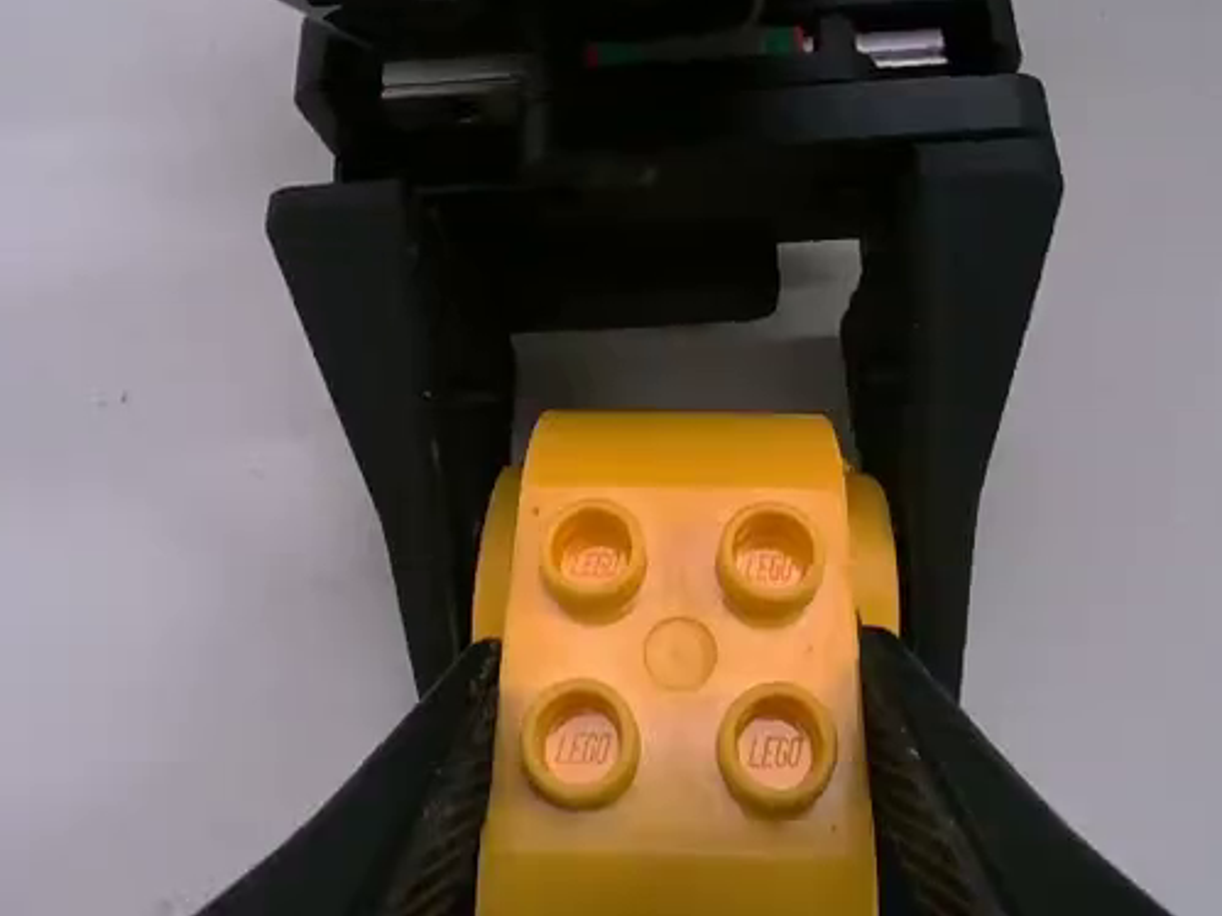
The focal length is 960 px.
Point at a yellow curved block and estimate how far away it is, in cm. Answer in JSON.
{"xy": [682, 569], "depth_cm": 9.0}
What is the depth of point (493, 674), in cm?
8.4
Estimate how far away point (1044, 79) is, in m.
0.25
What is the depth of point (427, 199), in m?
0.13
